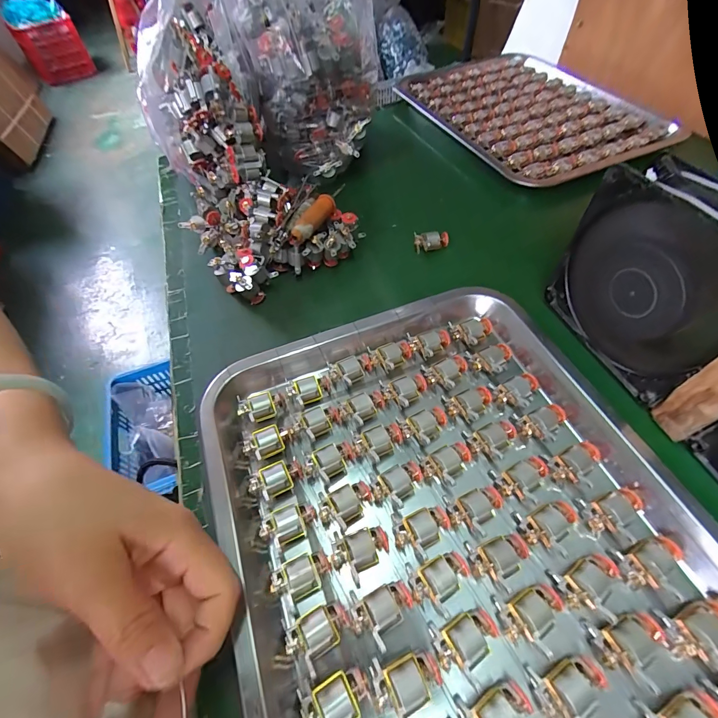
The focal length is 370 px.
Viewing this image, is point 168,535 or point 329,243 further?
point 329,243

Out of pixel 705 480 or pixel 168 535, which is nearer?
pixel 168 535

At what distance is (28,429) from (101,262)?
187.3cm

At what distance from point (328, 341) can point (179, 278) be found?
0.609ft

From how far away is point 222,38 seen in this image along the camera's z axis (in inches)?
15.60

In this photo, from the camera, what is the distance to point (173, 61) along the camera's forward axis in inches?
13.30

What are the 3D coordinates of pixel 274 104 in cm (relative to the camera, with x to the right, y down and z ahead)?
(-8.7, -26.3, 38.1)

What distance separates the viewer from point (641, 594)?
0.697 ft

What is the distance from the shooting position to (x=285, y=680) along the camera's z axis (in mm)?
189

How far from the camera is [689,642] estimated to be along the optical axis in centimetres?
18.1

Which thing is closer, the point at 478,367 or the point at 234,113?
the point at 478,367

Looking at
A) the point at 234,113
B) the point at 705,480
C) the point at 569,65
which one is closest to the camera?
the point at 705,480

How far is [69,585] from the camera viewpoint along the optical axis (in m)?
0.14

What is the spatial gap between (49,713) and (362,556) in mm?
142

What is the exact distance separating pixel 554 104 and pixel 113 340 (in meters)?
1.50

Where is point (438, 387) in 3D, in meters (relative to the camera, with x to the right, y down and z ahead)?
(0.061, 0.022, 0.282)

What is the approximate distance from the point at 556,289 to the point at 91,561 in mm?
346

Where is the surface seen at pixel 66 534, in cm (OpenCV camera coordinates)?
(-11.5, 6.9, 14.5)

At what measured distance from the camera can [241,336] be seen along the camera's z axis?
0.33 metres

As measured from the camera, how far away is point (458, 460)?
235mm

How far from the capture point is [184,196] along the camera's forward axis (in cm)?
48.6

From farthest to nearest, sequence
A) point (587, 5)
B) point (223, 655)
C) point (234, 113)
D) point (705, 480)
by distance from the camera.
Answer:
point (587, 5)
point (234, 113)
point (705, 480)
point (223, 655)

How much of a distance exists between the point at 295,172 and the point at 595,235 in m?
0.34
